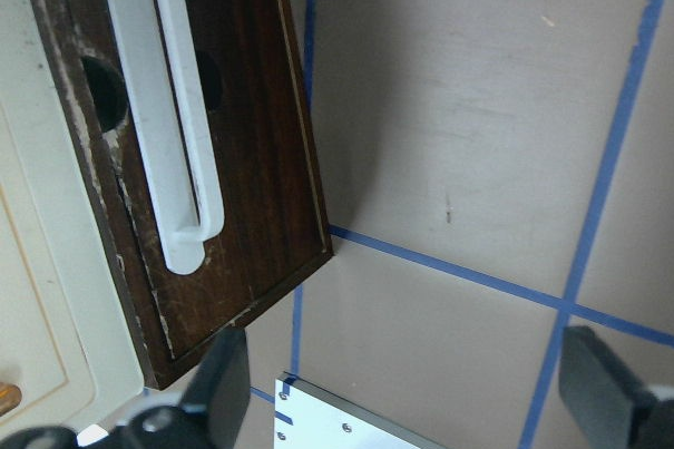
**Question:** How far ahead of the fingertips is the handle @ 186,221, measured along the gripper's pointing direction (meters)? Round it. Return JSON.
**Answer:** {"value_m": 0.15}

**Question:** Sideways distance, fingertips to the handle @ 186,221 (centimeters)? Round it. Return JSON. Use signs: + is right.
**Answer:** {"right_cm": -12}

